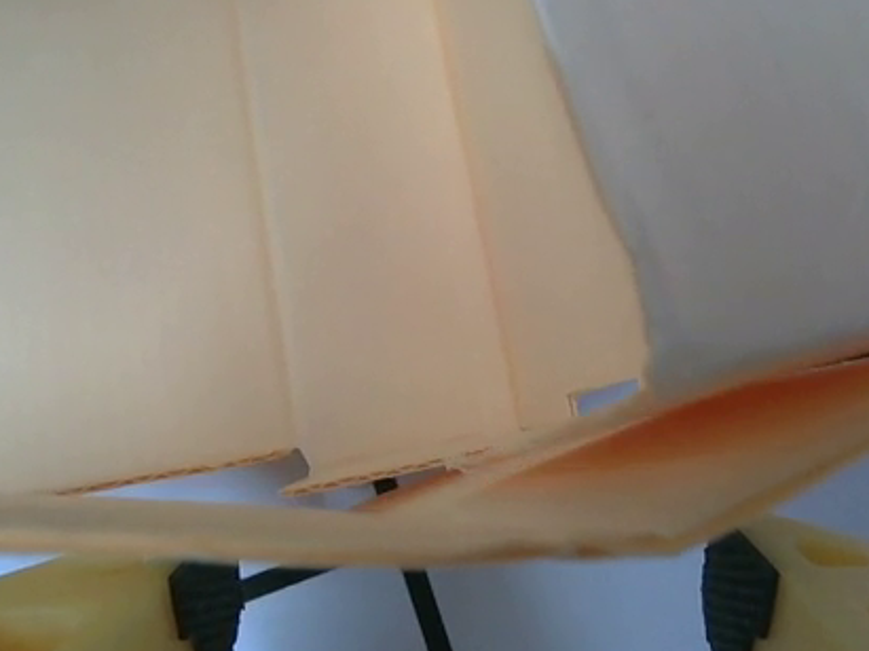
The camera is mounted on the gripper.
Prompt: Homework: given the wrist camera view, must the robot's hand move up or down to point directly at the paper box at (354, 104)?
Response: up

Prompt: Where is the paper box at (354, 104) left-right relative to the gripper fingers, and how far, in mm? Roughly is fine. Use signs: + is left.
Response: 22

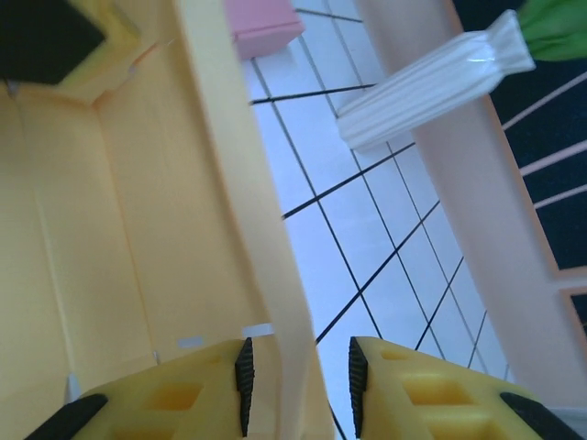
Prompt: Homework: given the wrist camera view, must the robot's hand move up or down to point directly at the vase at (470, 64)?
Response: up

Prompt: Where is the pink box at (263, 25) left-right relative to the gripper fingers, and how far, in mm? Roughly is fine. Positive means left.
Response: 26

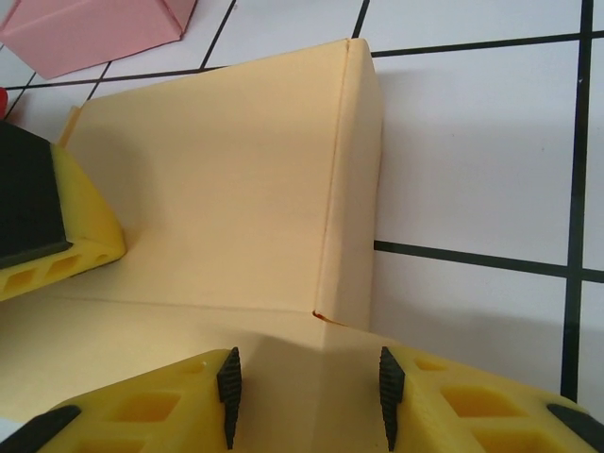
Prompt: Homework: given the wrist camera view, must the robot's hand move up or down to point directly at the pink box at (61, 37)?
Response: up

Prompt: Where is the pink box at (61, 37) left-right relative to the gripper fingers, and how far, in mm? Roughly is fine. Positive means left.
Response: 178

